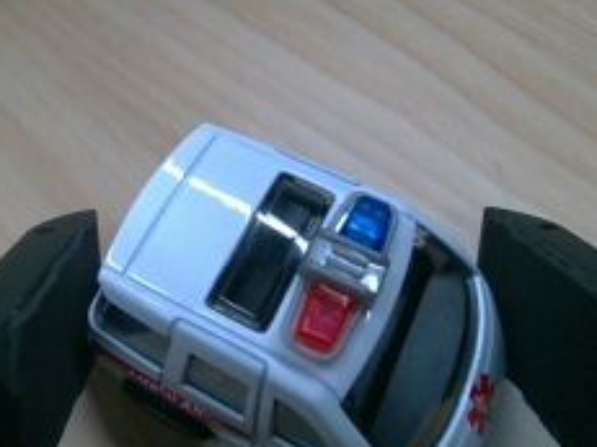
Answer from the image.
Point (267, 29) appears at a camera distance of 13.7 cm.
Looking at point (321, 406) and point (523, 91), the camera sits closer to point (321, 406).
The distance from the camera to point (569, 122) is 13.2 cm.
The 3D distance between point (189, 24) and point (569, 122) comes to 9.2 cm.
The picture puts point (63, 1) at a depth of 13.6 cm.
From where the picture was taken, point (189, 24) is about 13.6 cm away.
